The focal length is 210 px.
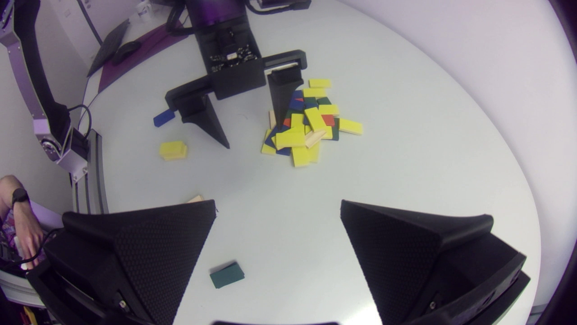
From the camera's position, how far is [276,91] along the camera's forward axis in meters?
0.22

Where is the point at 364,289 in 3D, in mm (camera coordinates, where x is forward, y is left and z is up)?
(213, -112, -181)

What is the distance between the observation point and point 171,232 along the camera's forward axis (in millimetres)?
66

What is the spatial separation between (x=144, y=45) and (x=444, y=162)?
0.90m

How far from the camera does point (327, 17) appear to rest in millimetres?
534

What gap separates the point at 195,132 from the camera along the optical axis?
339 millimetres

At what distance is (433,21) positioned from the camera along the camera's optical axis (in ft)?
1.25

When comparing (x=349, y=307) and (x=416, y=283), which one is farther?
(x=349, y=307)

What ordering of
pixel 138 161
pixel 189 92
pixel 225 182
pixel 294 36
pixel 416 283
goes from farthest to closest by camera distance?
1. pixel 294 36
2. pixel 138 161
3. pixel 225 182
4. pixel 189 92
5. pixel 416 283

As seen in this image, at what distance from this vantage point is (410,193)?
0.27 m

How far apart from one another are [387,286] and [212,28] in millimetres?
221

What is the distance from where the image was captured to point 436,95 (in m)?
0.37

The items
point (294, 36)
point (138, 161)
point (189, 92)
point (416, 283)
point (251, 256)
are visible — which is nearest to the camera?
point (416, 283)

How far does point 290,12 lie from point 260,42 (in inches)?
8.33

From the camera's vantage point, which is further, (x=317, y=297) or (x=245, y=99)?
(x=245, y=99)

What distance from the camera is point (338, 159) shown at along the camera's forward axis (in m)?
0.30

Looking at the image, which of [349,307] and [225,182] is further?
[225,182]

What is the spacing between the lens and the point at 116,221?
4.7cm

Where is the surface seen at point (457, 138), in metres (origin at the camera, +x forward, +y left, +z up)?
(0.314, -0.372, 0.029)

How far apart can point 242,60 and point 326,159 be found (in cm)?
20.4

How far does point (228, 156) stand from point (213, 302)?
0.721 ft

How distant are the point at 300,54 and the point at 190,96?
131 mm

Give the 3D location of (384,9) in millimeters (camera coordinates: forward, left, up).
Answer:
(500, -348, 477)
